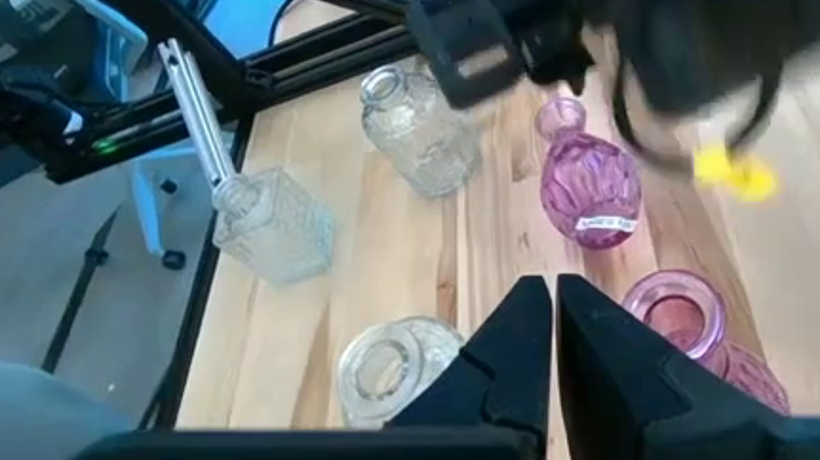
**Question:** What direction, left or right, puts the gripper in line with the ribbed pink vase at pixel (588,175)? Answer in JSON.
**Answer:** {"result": "right"}

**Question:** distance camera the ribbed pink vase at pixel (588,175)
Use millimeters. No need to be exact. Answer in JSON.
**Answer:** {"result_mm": 358}

